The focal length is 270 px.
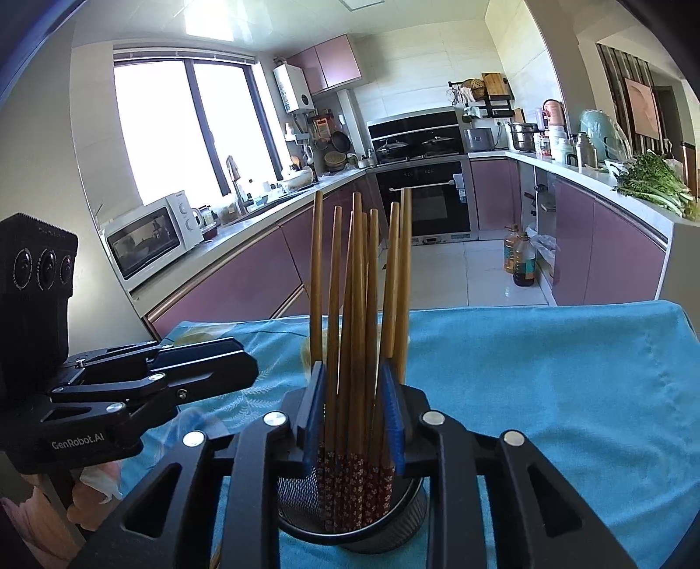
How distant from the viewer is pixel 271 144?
6.729 ft

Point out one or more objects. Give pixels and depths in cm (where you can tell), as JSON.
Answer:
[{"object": "microwave", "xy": [151, 238], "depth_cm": 74.7}, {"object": "cup", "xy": [400, 530]}]

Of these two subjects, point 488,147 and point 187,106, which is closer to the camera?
point 187,106

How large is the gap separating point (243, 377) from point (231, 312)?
0.845 metres

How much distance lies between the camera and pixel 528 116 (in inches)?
59.86

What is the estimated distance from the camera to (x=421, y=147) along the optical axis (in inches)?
82.27

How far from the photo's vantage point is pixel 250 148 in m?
1.867

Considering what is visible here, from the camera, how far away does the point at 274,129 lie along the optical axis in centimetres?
197.6

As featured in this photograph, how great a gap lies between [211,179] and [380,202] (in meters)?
1.453

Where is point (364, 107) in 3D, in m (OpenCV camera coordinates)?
(0.124, -2.050, 2.285)

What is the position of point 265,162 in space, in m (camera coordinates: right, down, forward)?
(-0.773, -1.250, 2.077)

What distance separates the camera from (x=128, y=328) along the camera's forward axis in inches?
17.71

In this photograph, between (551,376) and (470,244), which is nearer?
(551,376)

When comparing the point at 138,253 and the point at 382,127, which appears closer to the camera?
the point at 138,253

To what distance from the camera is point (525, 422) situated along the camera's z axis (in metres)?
0.177

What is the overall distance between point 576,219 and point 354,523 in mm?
1172

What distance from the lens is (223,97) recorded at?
1498mm

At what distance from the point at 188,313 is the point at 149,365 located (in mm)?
704
